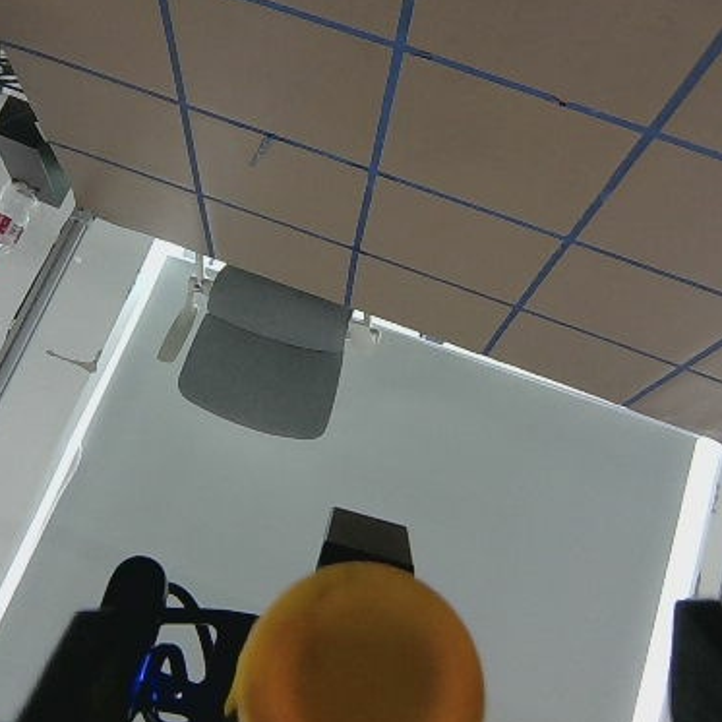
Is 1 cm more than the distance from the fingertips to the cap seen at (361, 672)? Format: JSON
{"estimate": false}
